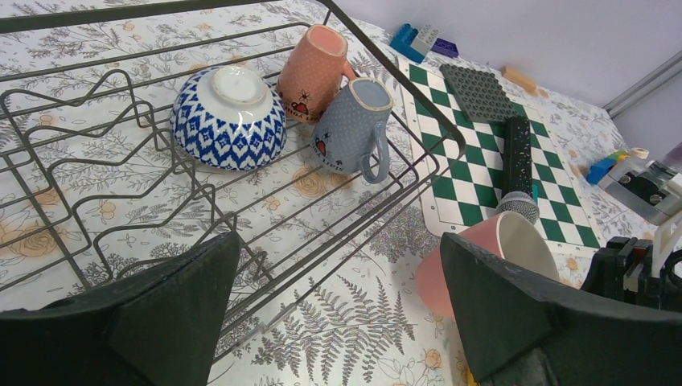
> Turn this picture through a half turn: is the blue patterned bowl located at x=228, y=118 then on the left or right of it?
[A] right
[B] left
[A]
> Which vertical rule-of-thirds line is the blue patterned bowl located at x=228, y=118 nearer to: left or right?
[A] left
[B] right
[A]
